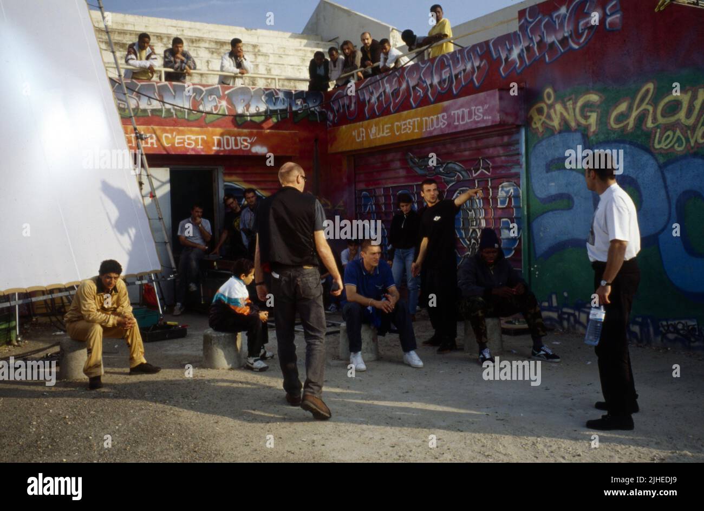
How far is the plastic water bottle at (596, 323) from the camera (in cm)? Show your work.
Endpoints: (599, 305), (591, 345)
Real size ≈ 27.9 cm
Size in pixels = √((599 − 591)² + (345 − 305)²) = 41 px
Focal length ≈ 700 px
Distance from the camera = focal length × real size ÷ size in pixels = 700 × 27.9 ÷ 41 = 476.3 cm
